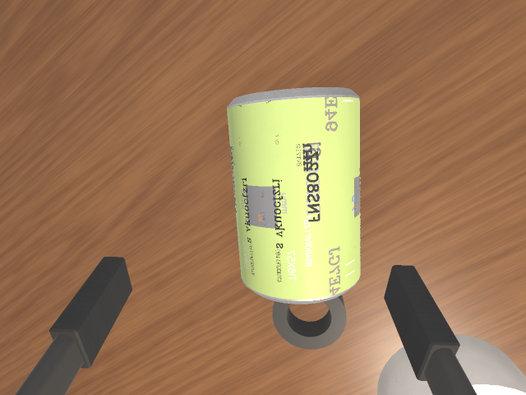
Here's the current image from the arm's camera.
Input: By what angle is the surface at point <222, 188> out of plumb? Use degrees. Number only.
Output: 90
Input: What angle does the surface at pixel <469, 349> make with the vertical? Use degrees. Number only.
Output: 0
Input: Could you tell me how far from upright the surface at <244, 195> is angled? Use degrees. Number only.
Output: 45
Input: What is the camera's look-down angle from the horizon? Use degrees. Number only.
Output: 75
